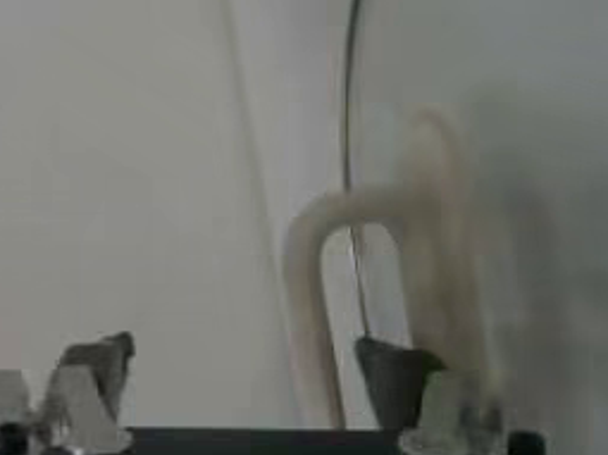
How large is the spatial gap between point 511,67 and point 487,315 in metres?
0.096

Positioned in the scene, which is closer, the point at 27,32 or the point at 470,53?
the point at 470,53

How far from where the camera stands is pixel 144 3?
529 millimetres

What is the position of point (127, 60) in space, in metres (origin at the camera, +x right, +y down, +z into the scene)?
(-0.123, -0.116, 0.528)

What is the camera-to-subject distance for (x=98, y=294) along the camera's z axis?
1.729 ft

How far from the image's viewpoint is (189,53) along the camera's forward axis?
0.538m

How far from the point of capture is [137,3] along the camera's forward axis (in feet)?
1.734

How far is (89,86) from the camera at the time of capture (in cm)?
52.3

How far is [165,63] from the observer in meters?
0.534

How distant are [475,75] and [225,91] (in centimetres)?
32.6

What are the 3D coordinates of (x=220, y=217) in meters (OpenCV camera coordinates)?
(-0.059, -0.007, 0.545)

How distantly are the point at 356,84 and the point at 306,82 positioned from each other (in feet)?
0.234

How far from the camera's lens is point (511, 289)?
262 millimetres

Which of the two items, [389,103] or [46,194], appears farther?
[46,194]

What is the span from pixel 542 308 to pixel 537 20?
0.268 feet

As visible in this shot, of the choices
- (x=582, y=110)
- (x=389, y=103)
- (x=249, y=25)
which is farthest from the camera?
(x=249, y=25)

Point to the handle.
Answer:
(365, 237)

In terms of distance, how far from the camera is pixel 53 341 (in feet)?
1.709
